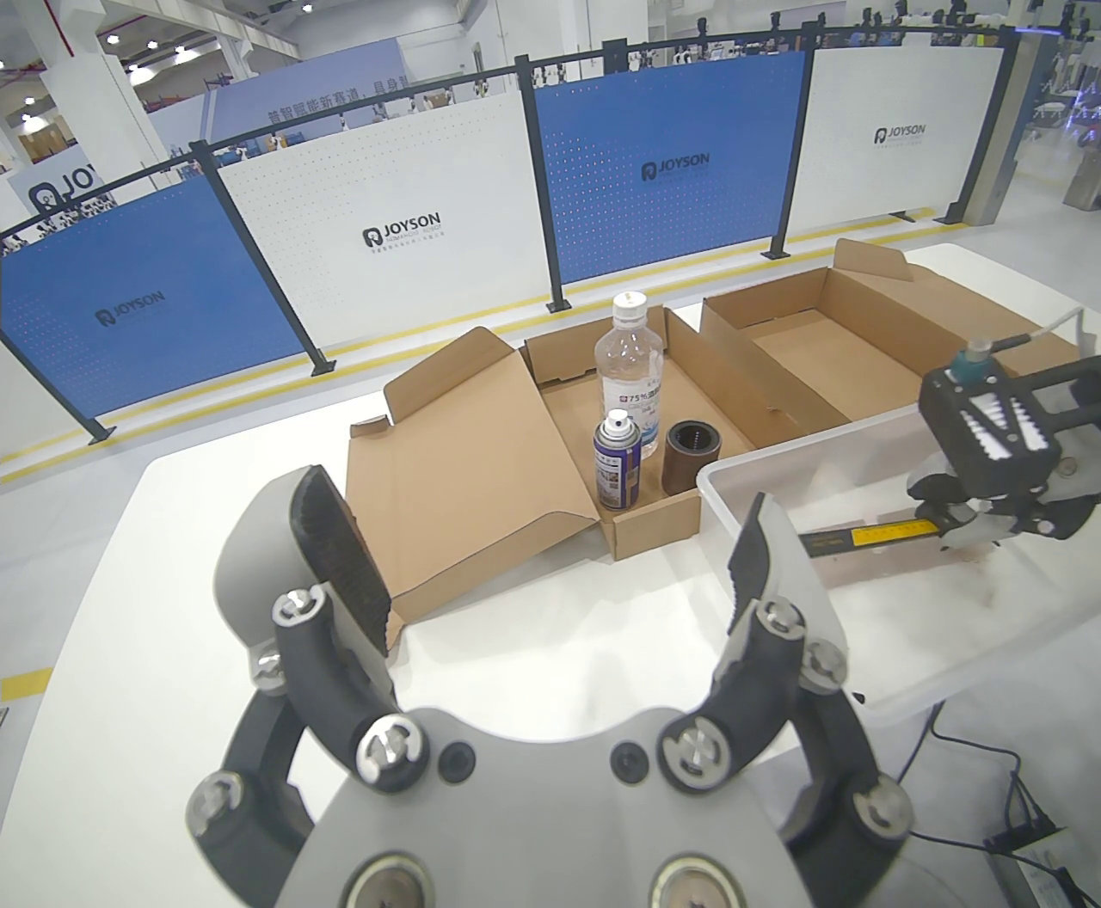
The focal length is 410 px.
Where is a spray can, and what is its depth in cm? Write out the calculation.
Position in the image: (617, 462)
Endpoints: (594, 462), (640, 458)
Apparent size = √((640 − 594)² + (462 − 458)²) = 46 px
Actual size ≈ 4.3 cm
Distance from the camera = focal length × actual size / apparent size = 410 × 4.3 / 46 = 38.3 cm
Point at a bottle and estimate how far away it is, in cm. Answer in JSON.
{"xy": [630, 360], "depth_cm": 38.1}
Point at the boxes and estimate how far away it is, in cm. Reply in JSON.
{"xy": [466, 465], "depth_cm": 46.6}
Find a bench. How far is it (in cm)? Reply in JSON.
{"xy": [173, 602], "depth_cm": 44.0}
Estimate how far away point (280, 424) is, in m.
0.64
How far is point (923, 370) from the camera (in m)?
0.49
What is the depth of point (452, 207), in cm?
211.4
